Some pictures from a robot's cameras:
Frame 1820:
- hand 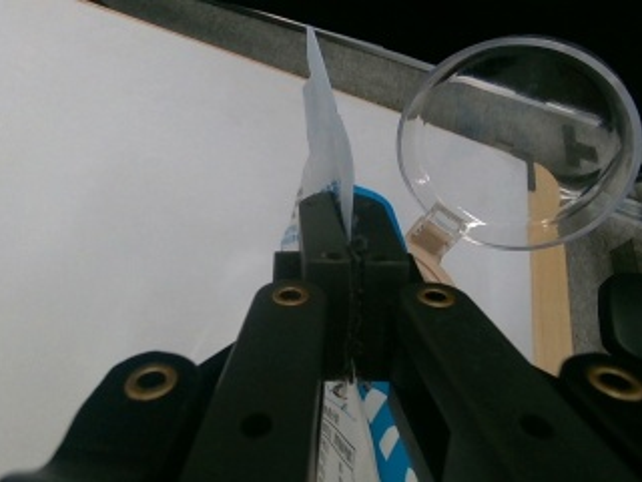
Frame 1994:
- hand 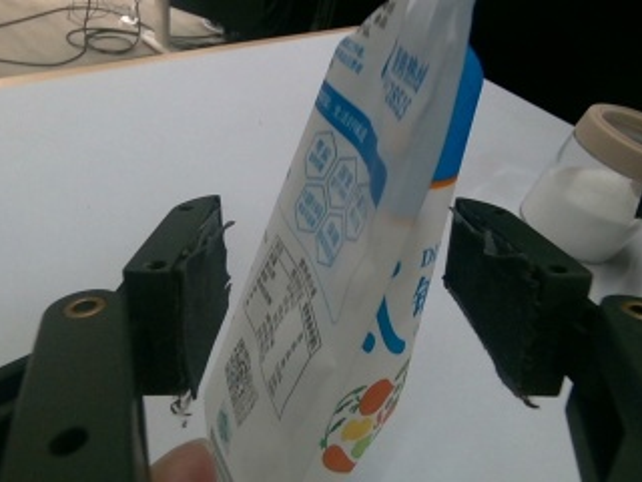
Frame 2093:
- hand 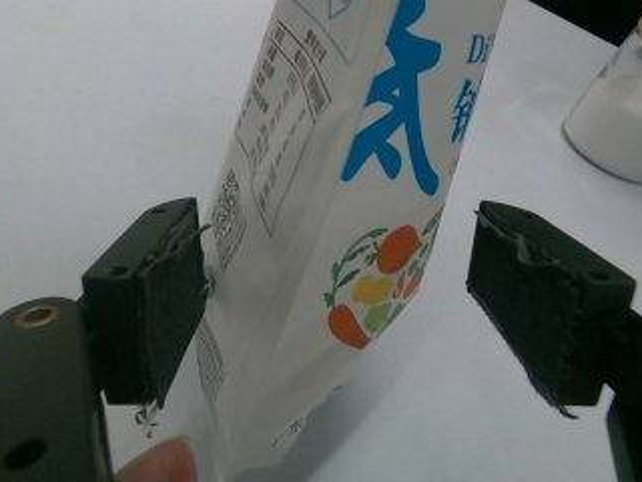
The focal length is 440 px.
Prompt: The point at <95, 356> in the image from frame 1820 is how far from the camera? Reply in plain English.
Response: The range from the camera to the point at <95, 356> in the image from frame 1820 is 22.6 cm.

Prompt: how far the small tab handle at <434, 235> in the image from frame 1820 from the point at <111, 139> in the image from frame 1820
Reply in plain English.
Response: A string stretched from the small tab handle at <434, 235> in the image from frame 1820 to the point at <111, 139> in the image from frame 1820 would measure 22.8 cm.

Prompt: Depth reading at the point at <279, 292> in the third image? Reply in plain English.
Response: From the lens, the point at <279, 292> in the third image is about 9.4 cm away.

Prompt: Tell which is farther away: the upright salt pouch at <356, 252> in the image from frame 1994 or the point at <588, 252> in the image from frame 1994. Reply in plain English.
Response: Between the upright salt pouch at <356, 252> in the image from frame 1994 and the point at <588, 252> in the image from frame 1994, the one lying at greater depth is the point at <588, 252> in the image from frame 1994.

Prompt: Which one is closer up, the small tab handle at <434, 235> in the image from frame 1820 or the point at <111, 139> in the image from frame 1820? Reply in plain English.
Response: The small tab handle at <434, 235> in the image from frame 1820 and the point at <111, 139> in the image from frame 1820 differ in depth, and the closer of them is the small tab handle at <434, 235> in the image from frame 1820.

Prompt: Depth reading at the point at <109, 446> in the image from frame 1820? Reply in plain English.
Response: Measured from the camera, the point at <109, 446> in the image from frame 1820 is 5.0 cm away.

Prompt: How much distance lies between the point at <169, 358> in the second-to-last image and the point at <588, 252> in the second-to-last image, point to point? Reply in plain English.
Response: The point at <169, 358> in the second-to-last image and the point at <588, 252> in the second-to-last image are 33.8 cm apart.

